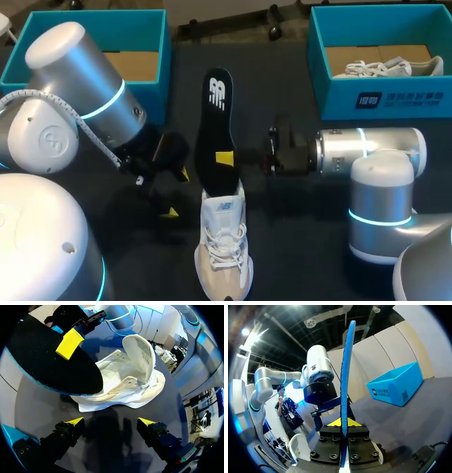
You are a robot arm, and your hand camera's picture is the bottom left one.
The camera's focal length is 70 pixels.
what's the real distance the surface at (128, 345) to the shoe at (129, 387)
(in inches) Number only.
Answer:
3.0
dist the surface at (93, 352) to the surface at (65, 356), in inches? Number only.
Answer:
10.8
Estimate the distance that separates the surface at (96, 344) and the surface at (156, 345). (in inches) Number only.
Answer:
88.3
